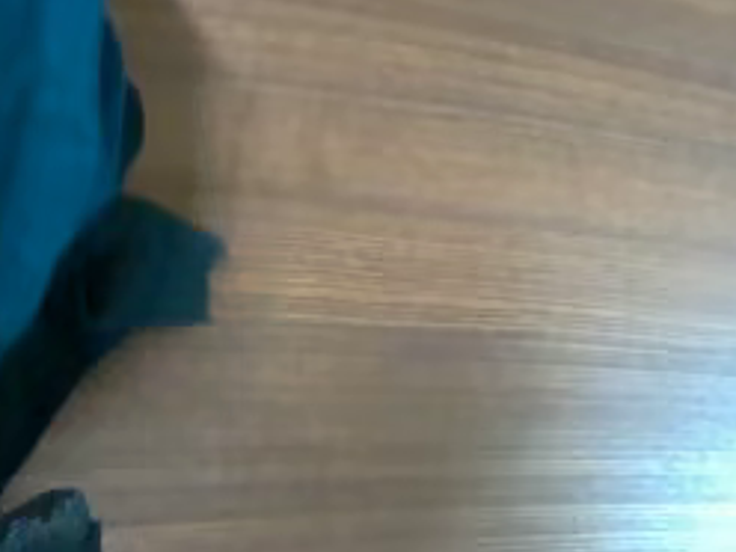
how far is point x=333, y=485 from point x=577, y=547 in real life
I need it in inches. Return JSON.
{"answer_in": 4.6}
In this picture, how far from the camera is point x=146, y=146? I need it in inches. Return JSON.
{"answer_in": 16.7}
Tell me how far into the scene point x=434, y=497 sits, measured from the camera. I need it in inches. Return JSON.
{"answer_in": 16.6}
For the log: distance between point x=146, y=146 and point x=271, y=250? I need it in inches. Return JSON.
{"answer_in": 2.6}
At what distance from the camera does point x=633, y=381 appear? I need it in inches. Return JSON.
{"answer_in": 18.3}
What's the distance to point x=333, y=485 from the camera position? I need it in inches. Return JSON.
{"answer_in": 16.2}
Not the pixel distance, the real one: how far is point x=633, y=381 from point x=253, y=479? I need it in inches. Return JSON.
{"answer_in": 7.3}
